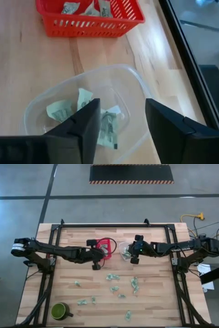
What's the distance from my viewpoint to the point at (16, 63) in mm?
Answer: 183
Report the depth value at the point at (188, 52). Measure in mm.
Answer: 313
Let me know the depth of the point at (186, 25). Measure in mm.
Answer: 1863
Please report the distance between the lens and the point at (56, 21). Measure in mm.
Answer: 181
